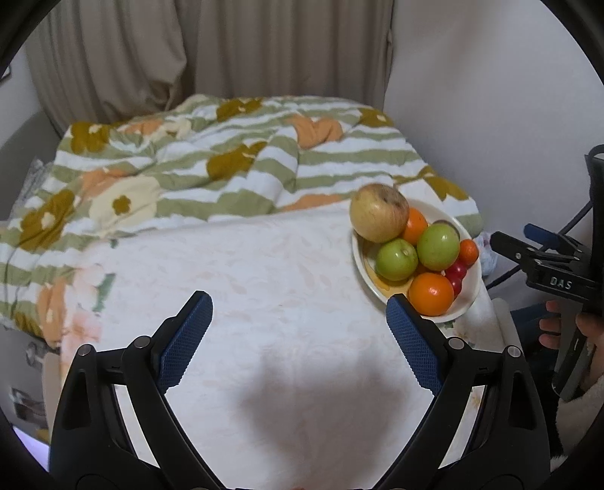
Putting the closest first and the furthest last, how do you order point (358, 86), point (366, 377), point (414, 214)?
point (366, 377) → point (414, 214) → point (358, 86)

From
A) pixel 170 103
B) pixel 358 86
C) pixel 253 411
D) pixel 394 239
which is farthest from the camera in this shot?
pixel 358 86

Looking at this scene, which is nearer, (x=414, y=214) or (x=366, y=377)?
(x=366, y=377)

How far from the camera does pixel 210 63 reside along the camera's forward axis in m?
0.93

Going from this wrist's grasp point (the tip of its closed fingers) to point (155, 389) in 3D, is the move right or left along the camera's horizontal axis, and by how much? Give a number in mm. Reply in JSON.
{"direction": "left", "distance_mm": 42}

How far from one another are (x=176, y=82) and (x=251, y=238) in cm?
109.6

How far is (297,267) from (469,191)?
0.81 metres

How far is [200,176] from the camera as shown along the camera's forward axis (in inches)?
25.24

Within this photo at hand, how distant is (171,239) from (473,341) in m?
0.45

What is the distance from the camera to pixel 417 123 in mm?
942

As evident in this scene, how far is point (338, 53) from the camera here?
40.95 inches

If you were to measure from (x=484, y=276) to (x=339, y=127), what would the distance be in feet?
2.65

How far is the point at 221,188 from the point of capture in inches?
25.12

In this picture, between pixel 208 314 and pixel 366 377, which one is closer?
pixel 208 314

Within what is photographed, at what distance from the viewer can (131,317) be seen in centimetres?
22.8

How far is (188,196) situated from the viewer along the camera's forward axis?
24.13 inches

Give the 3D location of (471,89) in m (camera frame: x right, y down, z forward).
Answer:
(0.631, -0.520, 0.561)

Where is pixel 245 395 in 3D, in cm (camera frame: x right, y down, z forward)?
(-5.8, 17.2, 19.1)

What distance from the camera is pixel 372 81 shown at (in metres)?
1.12

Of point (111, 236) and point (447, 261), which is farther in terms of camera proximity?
point (111, 236)

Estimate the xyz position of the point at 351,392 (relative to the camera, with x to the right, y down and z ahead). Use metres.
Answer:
(0.053, 0.172, 0.198)

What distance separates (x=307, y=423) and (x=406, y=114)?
126.4cm

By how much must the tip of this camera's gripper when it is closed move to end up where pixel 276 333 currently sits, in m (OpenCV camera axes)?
(-0.027, 0.079, 0.108)

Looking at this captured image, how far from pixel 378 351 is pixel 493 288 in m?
0.76

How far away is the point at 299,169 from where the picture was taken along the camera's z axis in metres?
0.73

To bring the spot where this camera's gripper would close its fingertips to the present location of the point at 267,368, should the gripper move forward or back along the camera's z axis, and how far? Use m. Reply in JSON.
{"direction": "forward", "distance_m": 0.082}

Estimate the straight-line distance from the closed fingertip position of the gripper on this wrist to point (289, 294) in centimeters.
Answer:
14.5
